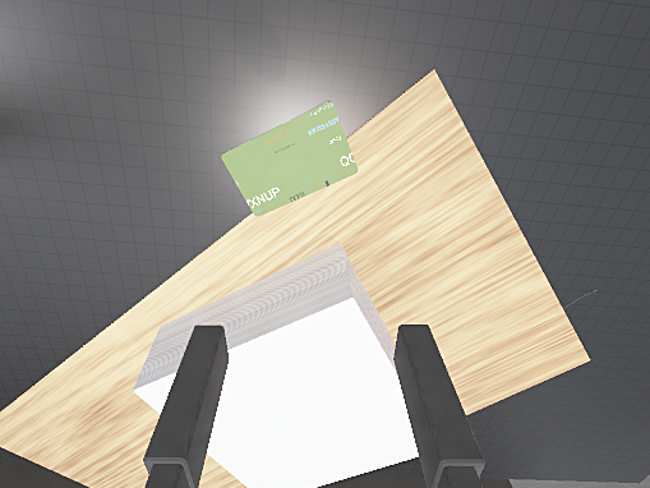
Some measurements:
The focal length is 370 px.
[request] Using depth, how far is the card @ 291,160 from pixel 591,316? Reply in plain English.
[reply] Between the card @ 291,160 and pixel 591,316, the distance is 324 millimeters.
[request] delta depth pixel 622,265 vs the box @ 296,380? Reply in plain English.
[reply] From the camera, pixel 622,265 is more distant than the box @ 296,380 by 68 millimeters.
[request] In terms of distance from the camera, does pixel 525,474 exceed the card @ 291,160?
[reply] yep
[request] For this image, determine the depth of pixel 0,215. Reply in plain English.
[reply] The estimated depth of pixel 0,215 from the camera is 272 millimeters.
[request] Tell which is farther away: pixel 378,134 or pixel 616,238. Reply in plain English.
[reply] In this photo, of pixel 378,134 and pixel 616,238, the more distant one is pixel 616,238.
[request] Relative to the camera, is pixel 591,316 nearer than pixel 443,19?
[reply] nope
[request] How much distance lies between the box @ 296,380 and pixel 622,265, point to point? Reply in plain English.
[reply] The real-world distance between the box @ 296,380 and pixel 622,265 is approximately 301 millimeters.
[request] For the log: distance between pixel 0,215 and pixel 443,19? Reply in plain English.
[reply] Pixel 443,19 lies at a distance from pixel 0,215 of about 342 millimeters.
